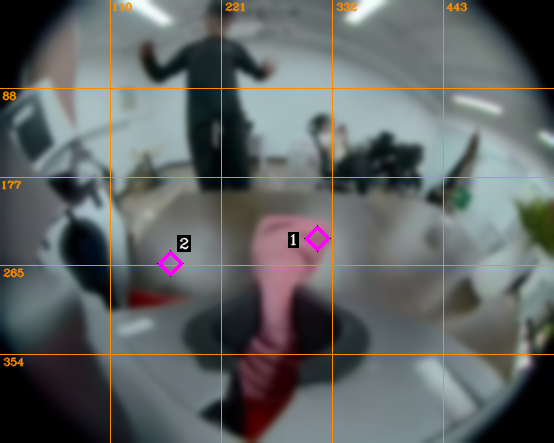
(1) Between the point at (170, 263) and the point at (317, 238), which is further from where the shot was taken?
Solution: point at (170, 263)
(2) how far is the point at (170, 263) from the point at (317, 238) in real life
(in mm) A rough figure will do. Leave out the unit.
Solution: 222
